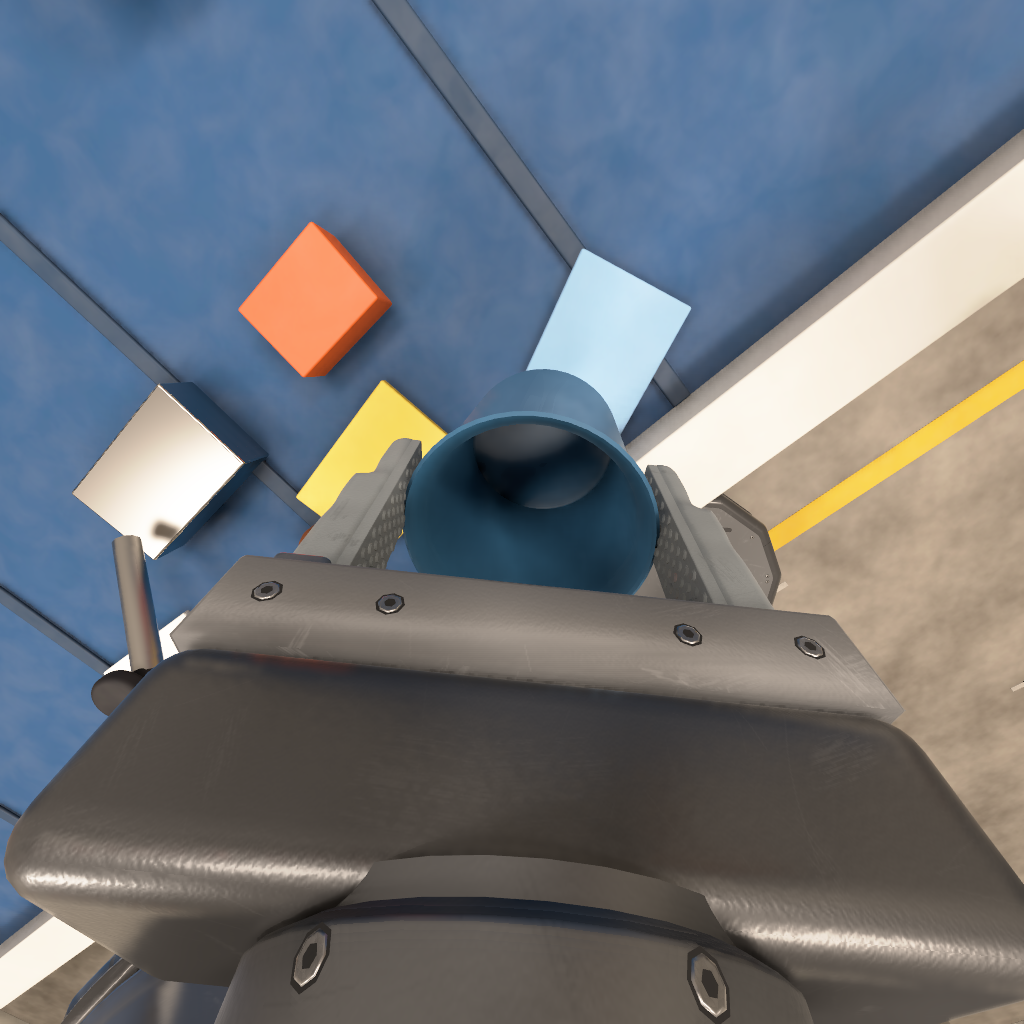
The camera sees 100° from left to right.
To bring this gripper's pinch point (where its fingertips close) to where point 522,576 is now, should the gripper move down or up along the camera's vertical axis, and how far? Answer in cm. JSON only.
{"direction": "down", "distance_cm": 4.3}

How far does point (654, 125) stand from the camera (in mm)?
277

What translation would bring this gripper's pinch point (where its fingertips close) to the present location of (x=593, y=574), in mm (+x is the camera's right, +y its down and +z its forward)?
(25, 39, 7)

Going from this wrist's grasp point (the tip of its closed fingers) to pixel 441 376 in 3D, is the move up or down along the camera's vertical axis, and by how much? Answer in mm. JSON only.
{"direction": "up", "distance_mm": 93}

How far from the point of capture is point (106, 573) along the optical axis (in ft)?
1.333

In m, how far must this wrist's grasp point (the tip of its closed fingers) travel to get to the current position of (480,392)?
0.195

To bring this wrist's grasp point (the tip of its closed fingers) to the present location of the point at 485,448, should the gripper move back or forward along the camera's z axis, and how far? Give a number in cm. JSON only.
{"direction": "forward", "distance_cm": 6.9}

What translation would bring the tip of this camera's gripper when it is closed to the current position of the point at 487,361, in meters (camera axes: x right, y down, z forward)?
(-0.027, -0.103, 0.167)

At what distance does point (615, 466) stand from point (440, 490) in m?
0.089

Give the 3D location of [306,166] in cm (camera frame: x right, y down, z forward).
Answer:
(-14.2, -23.8, 29.2)

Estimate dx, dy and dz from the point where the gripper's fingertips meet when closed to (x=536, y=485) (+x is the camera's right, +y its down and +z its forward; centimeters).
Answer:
(0.6, -0.1, 7.6)

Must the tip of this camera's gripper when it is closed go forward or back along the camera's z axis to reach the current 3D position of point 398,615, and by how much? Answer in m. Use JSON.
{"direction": "back", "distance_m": 0.094}

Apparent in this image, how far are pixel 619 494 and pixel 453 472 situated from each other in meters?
0.075

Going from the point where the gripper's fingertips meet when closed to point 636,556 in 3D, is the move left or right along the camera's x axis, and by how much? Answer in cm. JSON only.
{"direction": "right", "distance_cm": 3.5}

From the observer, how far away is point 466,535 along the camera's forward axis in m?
0.189

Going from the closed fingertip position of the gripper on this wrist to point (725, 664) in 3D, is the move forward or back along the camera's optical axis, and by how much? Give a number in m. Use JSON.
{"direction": "back", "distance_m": 0.096}

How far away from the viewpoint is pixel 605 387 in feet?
1.068

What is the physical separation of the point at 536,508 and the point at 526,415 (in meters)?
0.125

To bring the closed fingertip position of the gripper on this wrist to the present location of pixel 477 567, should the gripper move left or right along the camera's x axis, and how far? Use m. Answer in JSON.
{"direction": "left", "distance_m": 0.022}

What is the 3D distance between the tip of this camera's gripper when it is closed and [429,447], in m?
0.201
